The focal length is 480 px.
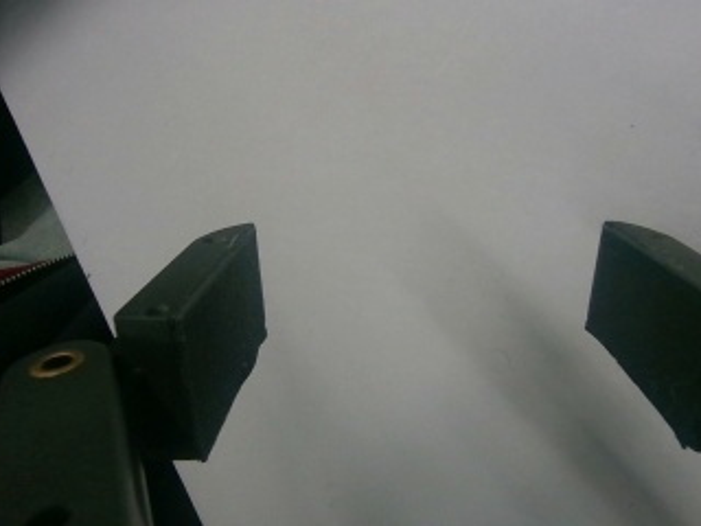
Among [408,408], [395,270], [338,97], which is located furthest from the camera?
[338,97]

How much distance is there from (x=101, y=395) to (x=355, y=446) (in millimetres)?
94

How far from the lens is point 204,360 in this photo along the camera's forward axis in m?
0.078

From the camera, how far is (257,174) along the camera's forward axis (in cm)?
20.6

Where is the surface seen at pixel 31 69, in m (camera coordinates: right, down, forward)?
(-0.204, -0.125, 0.324)

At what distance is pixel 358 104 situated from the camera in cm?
20.1

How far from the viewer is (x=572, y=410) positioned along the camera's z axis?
0.405ft

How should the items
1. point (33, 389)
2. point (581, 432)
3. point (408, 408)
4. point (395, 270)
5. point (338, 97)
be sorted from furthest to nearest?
point (338, 97) > point (395, 270) > point (408, 408) > point (581, 432) > point (33, 389)

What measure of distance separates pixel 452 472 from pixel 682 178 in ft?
0.365

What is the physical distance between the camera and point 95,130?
267 mm

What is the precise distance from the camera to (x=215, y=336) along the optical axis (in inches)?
3.25

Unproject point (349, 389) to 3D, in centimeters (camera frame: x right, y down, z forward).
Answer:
(0.0, 4.0, 15.2)

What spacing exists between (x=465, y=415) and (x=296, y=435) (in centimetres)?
5.4

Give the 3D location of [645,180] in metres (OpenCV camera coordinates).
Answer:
(0.092, -0.026, 0.140)

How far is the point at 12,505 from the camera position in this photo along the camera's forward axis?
0.050 metres

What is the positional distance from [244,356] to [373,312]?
7.0 cm

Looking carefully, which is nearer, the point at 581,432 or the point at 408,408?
the point at 581,432

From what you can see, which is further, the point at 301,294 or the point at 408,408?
the point at 301,294

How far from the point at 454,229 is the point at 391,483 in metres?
0.082

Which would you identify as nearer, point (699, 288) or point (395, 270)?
point (699, 288)

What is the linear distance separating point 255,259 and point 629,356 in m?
0.077

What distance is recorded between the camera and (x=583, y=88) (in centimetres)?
16.2

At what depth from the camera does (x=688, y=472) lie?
10.8 cm
